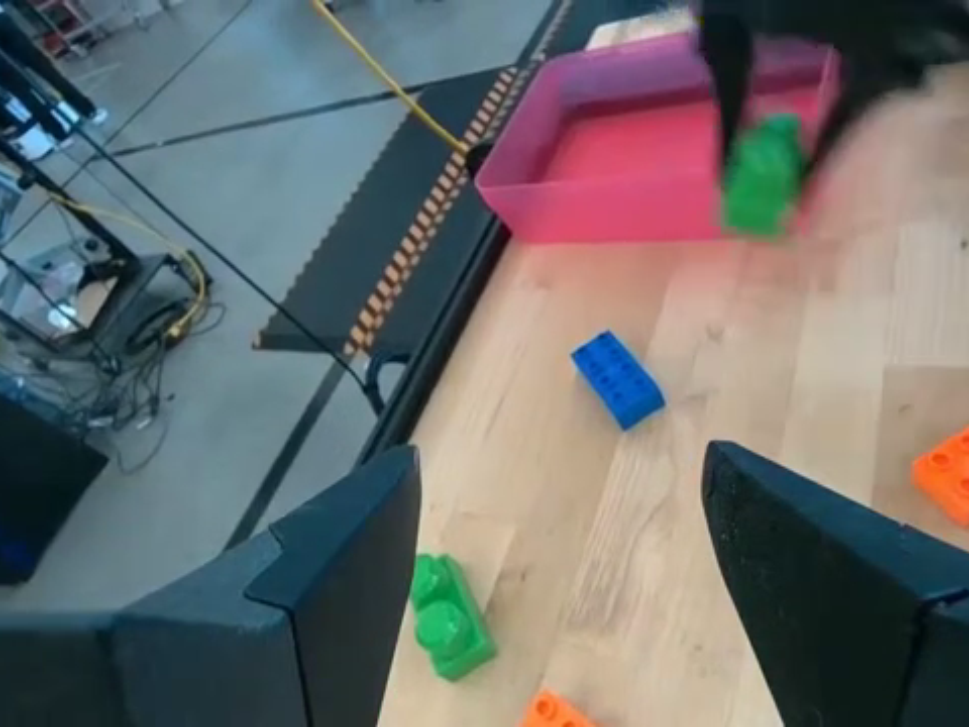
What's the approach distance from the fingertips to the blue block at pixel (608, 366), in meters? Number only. 0.301
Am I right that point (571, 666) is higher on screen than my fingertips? nope
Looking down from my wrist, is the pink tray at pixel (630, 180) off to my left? nope
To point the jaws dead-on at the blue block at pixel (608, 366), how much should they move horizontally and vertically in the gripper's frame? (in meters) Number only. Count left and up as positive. -0.059, -0.086
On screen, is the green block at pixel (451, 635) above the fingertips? nope
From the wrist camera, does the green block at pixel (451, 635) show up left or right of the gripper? left
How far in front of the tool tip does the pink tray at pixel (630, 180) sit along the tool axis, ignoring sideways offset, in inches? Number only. 14.9
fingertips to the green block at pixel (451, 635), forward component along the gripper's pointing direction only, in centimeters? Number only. 17.5
